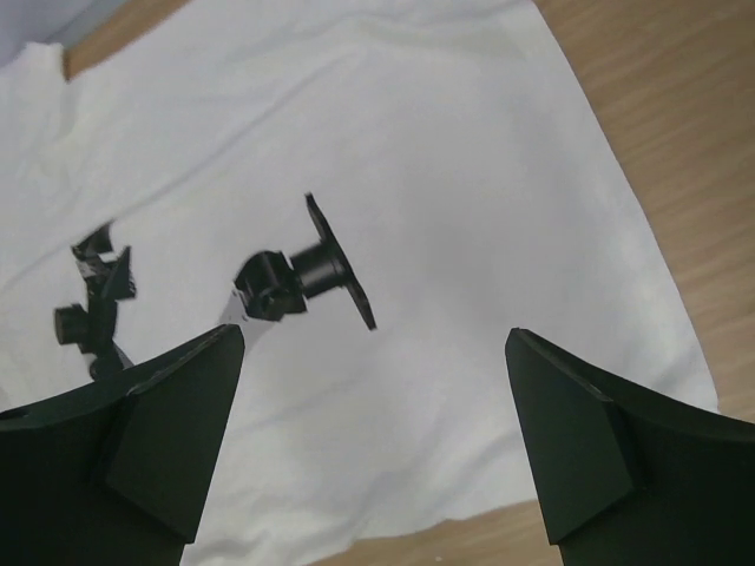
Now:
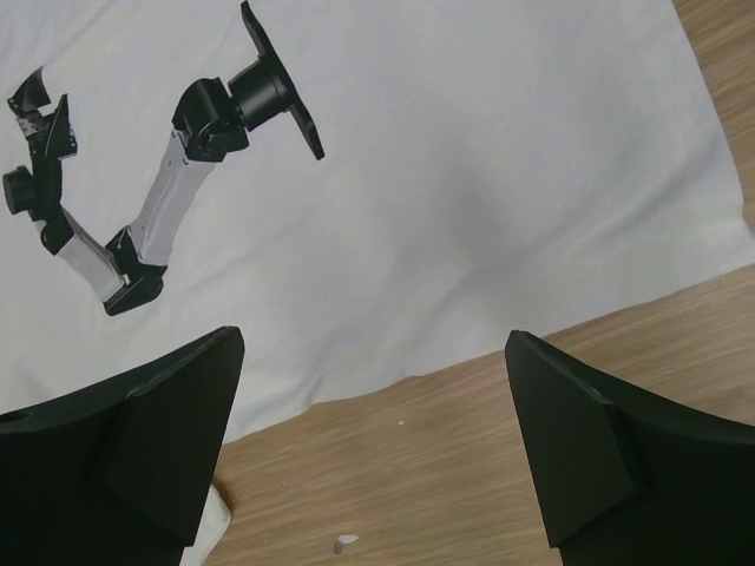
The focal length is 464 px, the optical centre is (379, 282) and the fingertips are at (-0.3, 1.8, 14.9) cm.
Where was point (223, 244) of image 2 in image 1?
[276, 393]
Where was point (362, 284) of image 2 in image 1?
[406, 439]
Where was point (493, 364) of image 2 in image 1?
[524, 510]
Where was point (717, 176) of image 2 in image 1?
[698, 381]
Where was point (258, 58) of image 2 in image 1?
[319, 241]
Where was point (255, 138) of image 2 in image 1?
[311, 307]
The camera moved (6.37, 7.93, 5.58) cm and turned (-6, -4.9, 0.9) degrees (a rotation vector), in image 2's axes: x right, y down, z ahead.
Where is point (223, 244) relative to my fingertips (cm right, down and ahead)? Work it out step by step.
In image 1: (276, 393)
Lens distortion: small
Corrected for the turn = (276, 393) rotated by (6, 4.9, -0.9) degrees = (320, 343)
Parallax in y = 343 - 244 = 99 px
Pixels from centre = 343 - 282 = 61 px
Depth = (focal length * move down - pixels from centre * move ahead) / parallax = (464 * 7.93 - 61 * 5.58) / 99 = (3679.52 - 340.38) / 99 = 3339.14 / 99 = 33.7 cm
Right of the camera = (x - centre x) * depth / focal length = (223 - 379) * 33.7 / 464 = -11.3 cm
Down from the camera = (y - centre y) * depth / focal length = (244 - 282) * 33.7 / 464 = -2.8 cm
Offset = (right, down, depth) - fingertips = (-11.3, -2.8, 33.7) - (-0.3, 1.8, 14.9) = (-11.0, -4.6, 18.8) cm
Between the fingers? no
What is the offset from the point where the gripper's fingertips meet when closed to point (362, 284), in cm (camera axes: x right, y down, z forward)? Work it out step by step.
In image 1: (406, 439)
Lens distortion: small
Corrected for the turn = (406, 439) rotated by (6, 4.9, -0.9) degrees = (447, 387)
Parallax in y = 387 - 284 = 103 px
Pixels from centre = 387 - 282 = 105 px
Depth = (focal length * move down - pixels from centre * move ahead) / parallax = (464 * 7.93 - 105 * 5.58) / 103 = (3679.52 - 585.9) / 103 = 3093.62 / 103 = 30.0 cm
Right of the camera = (x - centre x) * depth / focal length = (362 - 379) * 30.0 / 464 = -1.1 cm
Down from the camera = (y - centre y) * depth / focal length = (284 - 282) * 30.0 / 464 = 0.1 cm
Offset = (right, down, depth) - fingertips = (-1.1, 0.1, 30.0) - (-0.3, 1.8, 14.9) = (-0.8, -1.7, 15.1) cm
Between the fingers? no
